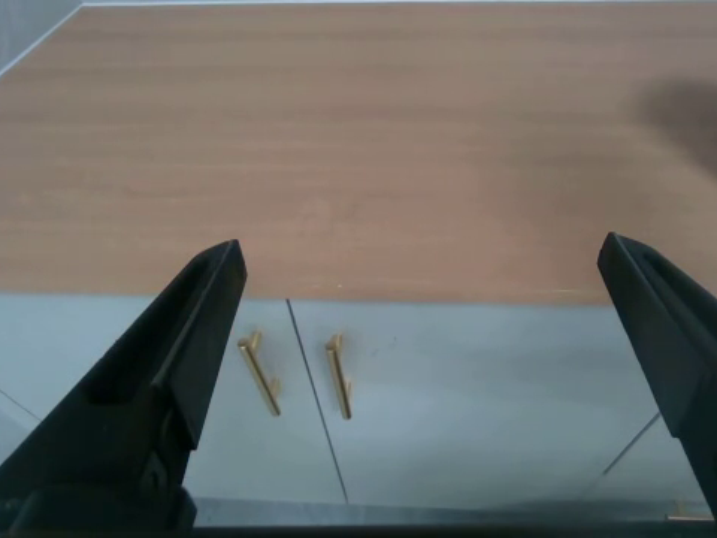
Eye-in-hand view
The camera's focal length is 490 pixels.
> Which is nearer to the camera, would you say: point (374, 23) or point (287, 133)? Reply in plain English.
Should be point (287, 133).
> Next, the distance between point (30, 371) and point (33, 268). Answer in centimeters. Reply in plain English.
roughly 23.5 cm
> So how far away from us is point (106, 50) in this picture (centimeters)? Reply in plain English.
Approximately 69.1 cm.
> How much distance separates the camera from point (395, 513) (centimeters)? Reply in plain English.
It's about 102.7 cm away.
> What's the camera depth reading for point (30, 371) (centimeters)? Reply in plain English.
Close to 58.6 cm.
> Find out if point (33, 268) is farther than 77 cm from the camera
no
